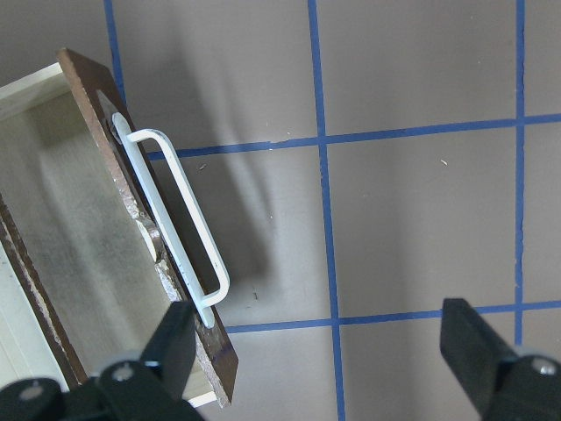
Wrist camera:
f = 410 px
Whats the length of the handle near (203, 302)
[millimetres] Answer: Roughly 167 millimetres at its longest.
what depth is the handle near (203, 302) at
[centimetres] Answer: It's about 36.9 centimetres away.
